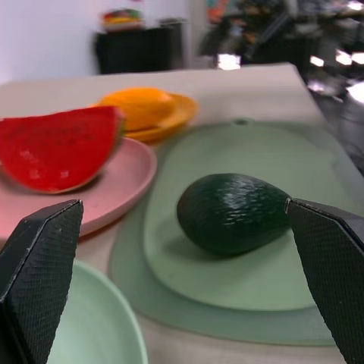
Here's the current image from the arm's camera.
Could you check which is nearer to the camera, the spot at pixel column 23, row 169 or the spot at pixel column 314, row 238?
The spot at pixel column 314, row 238.
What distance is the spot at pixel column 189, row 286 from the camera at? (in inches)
Around 7.6 inches.
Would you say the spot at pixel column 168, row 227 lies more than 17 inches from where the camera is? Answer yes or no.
No.
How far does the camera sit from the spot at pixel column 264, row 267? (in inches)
Around 7.9 inches.
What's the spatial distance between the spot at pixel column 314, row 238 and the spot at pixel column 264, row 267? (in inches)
Around 4.8 inches.
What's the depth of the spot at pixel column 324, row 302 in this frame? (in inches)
Around 3.2 inches.
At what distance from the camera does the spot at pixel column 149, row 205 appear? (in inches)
Around 10.3 inches.
